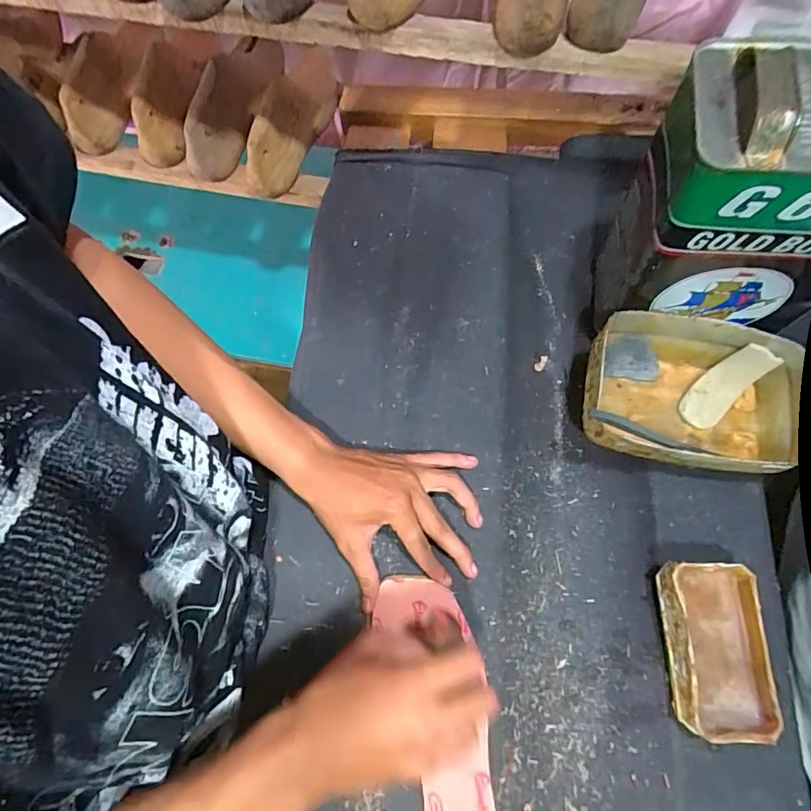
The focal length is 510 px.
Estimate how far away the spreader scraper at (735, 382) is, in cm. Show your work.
Endpoints: (685, 422), (765, 347)
Physical size ≈ 10.3 cm
Apparent size = √((765 − 685)² + (422 − 347)²) = 110 px
Distance = focal length × physical size ÷ apparent size = 510 × 10.3 ÷ 110 = 47.8 cm
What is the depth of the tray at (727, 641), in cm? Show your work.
Endpoints: (706, 562), (732, 744)
Physical size ≈ 14.8 cm
Apparent size = √((732 − 706)² + (744 − 562)²) = 184 px
Distance = focal length × physical size ÷ apparent size = 510 × 14.8 ÷ 184 = 41.0 cm
